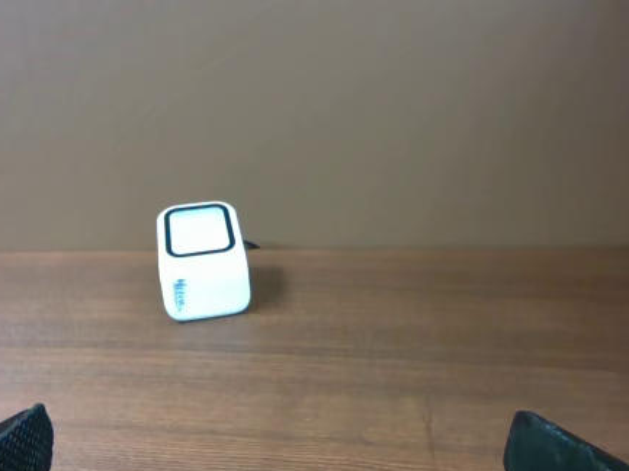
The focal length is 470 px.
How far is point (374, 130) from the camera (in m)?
0.558
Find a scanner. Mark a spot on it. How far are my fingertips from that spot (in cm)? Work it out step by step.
Where the fingertips would meet: pixel (277, 433), depth ≈ 9.5 cm
Scanner: pixel (204, 259), depth ≈ 47.5 cm
Ahead = object depth - fingertip depth = 47.5 - 9.5 = 38.0 cm
Right of the fingertips ≈ -7.4 cm
Down from the fingertips ≈ -3.6 cm
Straight-line distance = sqrt(ahead^2 + right^2 + down^2) = sqrt(38.0^2 + (-7.4)^2 + (-3.6)^2) = 38.9 cm
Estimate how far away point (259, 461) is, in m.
0.323
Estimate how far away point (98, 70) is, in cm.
56.3
